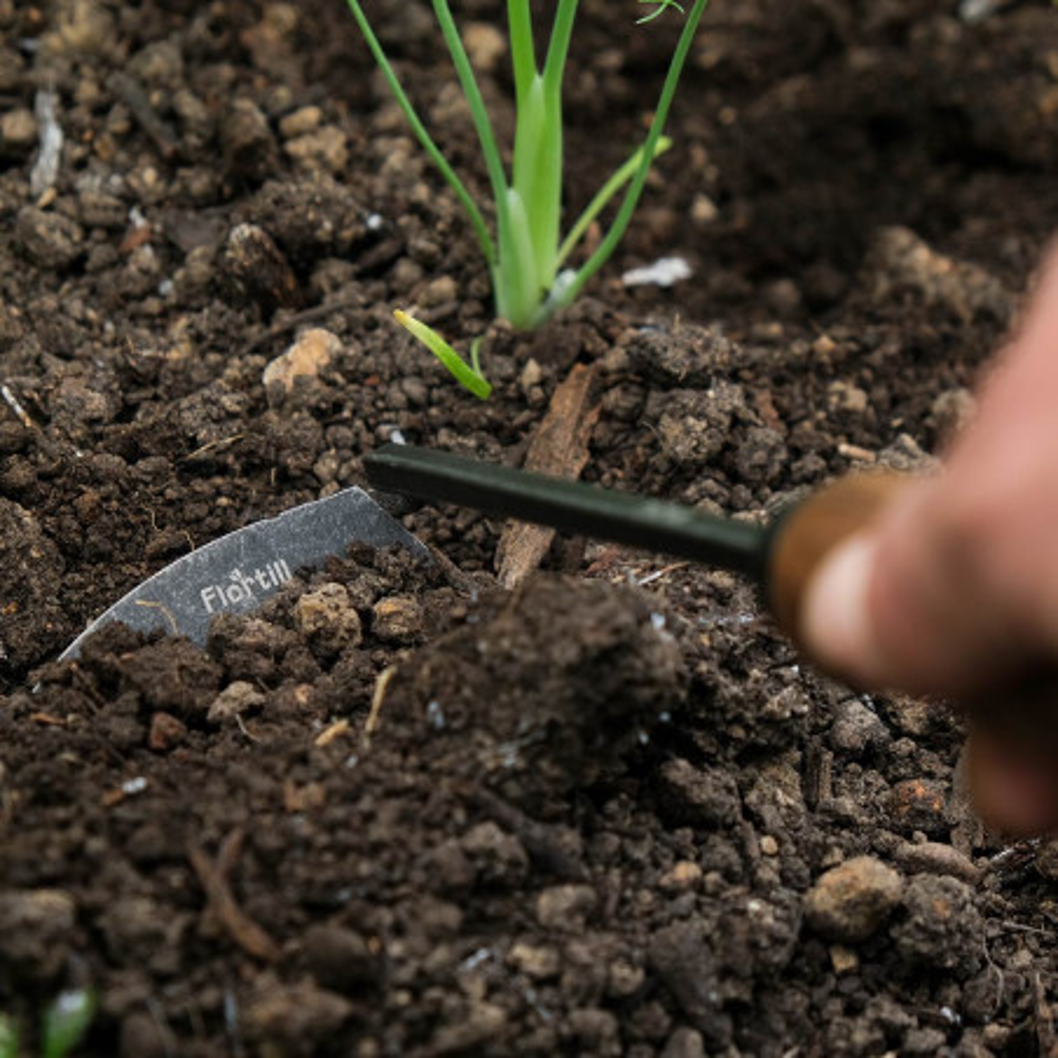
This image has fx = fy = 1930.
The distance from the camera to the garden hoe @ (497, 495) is 41 cm.
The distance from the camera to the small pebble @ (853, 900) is 41 cm.
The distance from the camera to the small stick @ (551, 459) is 50 cm.
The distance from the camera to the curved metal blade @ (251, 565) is 47 cm.
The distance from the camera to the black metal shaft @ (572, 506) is 39 cm.
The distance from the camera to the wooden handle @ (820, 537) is 34 cm.
